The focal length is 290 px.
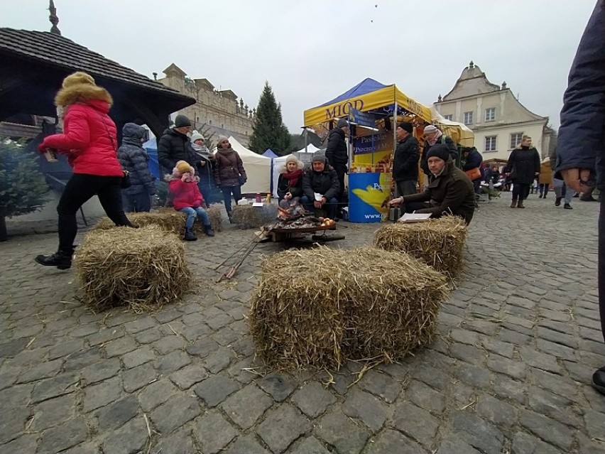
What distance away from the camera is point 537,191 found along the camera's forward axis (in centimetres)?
2095

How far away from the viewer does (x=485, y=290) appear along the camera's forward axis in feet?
9.32

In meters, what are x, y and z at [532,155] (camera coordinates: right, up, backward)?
(6.76, 2.09, -8.64)

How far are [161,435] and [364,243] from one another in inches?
153

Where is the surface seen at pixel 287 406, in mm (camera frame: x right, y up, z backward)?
(-69, -847, -1389)

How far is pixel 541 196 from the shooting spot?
14.3 meters

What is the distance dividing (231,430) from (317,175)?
5.08 metres

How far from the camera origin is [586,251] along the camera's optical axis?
13.8ft

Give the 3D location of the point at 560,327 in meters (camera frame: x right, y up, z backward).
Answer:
(1.86, -0.72, -2.12)

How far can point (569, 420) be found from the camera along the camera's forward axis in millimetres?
1286

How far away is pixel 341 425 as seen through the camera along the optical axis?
128 centimetres

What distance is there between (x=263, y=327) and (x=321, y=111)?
7.67 meters

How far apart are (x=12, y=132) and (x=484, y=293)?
12985 millimetres

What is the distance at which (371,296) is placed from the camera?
1.60 meters

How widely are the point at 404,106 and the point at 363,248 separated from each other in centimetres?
610

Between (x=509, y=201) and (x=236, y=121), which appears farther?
(x=236, y=121)

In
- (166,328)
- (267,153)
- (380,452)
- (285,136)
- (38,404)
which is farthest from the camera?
(285,136)

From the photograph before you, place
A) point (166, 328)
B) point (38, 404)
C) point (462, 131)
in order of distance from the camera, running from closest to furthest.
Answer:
1. point (38, 404)
2. point (166, 328)
3. point (462, 131)

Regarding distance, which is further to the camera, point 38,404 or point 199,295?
point 199,295

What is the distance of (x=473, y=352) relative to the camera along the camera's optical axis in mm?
1813

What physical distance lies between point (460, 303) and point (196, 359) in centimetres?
216

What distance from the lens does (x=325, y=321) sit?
62.4 inches

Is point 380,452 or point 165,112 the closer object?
point 380,452
